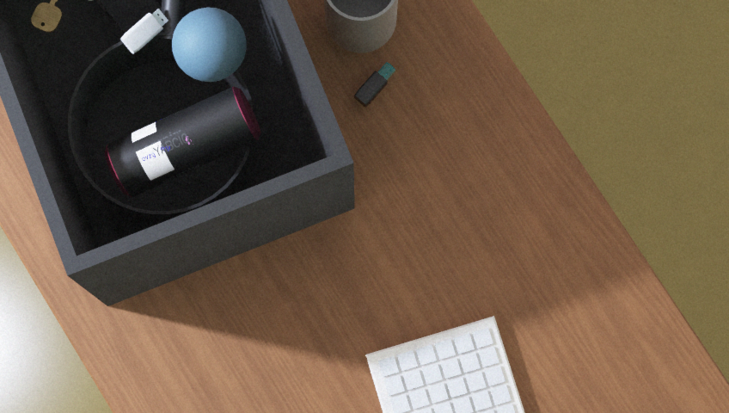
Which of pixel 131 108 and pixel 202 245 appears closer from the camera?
pixel 202 245

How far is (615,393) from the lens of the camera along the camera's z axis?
155.0 centimetres

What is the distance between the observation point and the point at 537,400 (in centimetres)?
154.9

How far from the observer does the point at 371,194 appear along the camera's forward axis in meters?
1.585

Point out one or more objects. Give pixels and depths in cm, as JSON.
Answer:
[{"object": "key", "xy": [46, 16], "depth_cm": 161.0}, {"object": "plug", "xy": [374, 84], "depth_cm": 159.0}]

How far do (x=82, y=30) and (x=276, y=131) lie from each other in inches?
8.72

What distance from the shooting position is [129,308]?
1.564 m

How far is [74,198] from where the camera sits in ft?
4.983

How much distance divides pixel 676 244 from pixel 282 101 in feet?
3.185

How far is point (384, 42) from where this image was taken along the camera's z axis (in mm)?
1607

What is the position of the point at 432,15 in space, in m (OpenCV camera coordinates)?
(0.069, -0.193, 1.618)

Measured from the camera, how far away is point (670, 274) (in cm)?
237.6

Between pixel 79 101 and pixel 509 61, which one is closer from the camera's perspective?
pixel 79 101

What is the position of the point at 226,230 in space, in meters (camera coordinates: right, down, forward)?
(-0.123, 0.021, 1.430)

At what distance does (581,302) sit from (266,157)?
341 millimetres

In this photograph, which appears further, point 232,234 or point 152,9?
point 152,9

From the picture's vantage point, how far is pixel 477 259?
157.3 cm

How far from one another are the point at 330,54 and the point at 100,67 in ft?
0.805
